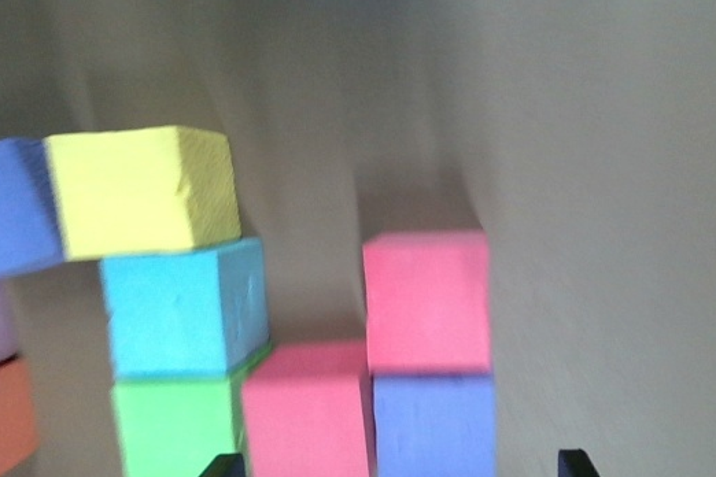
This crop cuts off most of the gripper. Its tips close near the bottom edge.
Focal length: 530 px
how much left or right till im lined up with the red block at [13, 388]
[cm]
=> 25 centimeters left, approximately.
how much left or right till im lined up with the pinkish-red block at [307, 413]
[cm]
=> 5 centimeters left, approximately.
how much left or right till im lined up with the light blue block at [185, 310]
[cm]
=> 11 centimeters left, approximately.
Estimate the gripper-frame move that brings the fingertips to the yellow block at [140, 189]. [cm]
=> Move the gripper 13 centimeters left, 8 centimeters up and 10 centimeters forward.
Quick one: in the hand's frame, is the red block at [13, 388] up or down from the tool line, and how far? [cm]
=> The up/down offset of the red block at [13, 388] from the tool axis, in gripper coordinates, is 3 centimeters down.
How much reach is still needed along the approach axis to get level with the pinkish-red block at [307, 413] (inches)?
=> 4 inches from the fingertips.
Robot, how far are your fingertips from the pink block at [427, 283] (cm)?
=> Approximately 10 centimeters.
